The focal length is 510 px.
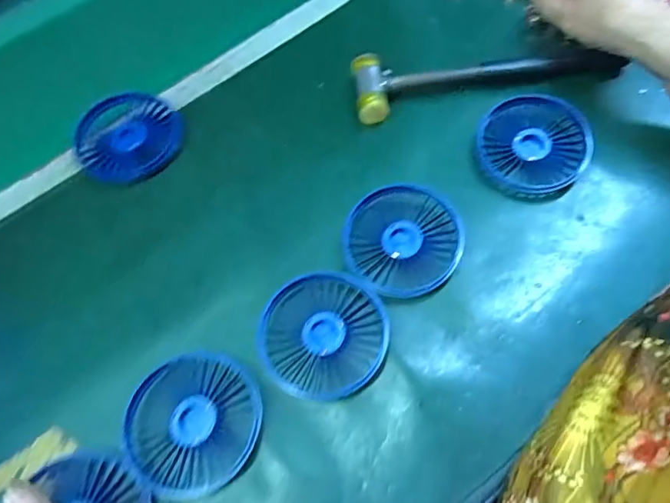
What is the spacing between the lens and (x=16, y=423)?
37.0 centimetres

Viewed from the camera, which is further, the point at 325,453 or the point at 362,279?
the point at 362,279

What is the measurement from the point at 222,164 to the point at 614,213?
320 millimetres

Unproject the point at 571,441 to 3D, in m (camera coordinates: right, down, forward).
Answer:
(0.123, 0.098, 0.253)

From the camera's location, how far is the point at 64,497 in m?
0.333

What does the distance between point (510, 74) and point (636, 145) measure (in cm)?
12.2

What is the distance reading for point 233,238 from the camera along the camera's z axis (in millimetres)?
413

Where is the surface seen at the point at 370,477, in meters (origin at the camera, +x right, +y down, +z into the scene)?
(0.023, 0.144, 0.321)

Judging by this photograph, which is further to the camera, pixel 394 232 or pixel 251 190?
pixel 251 190

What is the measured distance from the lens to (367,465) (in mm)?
324

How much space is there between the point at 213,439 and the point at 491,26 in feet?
1.438

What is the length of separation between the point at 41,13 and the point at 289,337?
46.8 cm

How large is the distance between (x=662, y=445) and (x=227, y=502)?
0.250m

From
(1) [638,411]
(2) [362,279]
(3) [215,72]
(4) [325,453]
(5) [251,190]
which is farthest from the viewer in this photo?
(3) [215,72]

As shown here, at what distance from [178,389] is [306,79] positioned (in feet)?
0.943

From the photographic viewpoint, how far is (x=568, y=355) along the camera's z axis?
338 mm

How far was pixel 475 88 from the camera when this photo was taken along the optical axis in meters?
0.434

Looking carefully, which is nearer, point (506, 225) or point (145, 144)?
point (506, 225)

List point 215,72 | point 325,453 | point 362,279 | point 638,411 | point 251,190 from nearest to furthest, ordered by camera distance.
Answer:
point 638,411 → point 325,453 → point 362,279 → point 251,190 → point 215,72

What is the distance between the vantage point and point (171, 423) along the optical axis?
1.126 feet

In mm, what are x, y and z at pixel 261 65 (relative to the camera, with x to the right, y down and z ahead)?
(-66, -170, 469)

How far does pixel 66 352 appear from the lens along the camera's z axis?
391 millimetres

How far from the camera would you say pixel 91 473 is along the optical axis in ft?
1.111
